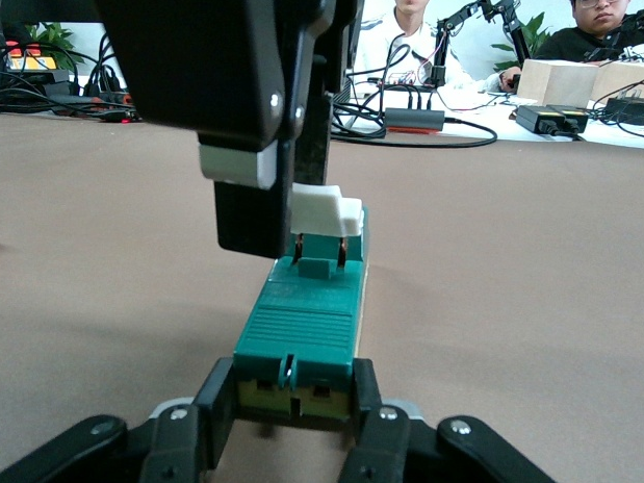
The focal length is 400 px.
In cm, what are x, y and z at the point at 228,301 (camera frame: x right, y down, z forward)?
(-5.1, 3.3, 22.1)

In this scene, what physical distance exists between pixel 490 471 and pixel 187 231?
256mm

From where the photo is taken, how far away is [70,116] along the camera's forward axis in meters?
0.70

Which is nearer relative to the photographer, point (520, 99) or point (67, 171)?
point (67, 171)

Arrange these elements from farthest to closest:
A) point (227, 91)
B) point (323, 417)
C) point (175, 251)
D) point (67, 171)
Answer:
point (67, 171) → point (175, 251) → point (323, 417) → point (227, 91)

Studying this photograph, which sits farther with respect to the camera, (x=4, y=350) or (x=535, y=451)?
(x=4, y=350)

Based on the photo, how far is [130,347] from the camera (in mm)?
188

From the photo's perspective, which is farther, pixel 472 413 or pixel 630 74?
pixel 630 74

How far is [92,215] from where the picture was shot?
0.32m

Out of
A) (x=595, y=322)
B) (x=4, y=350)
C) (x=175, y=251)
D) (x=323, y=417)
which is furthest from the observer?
(x=175, y=251)

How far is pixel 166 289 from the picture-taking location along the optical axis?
230 mm

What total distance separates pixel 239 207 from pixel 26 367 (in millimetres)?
127

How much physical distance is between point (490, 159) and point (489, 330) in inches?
13.34

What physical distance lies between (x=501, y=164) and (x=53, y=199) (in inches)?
18.14

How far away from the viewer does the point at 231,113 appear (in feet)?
0.32

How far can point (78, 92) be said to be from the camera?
844 millimetres

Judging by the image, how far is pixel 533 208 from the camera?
34.6 cm

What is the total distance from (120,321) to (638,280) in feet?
0.99

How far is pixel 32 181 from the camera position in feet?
1.29

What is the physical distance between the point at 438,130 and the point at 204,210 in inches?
16.64

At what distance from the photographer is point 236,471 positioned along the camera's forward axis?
0.438 ft

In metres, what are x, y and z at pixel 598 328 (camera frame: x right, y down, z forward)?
(0.141, 0.044, 0.202)

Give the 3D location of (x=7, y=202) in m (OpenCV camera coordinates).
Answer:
(-0.269, -0.033, 0.346)
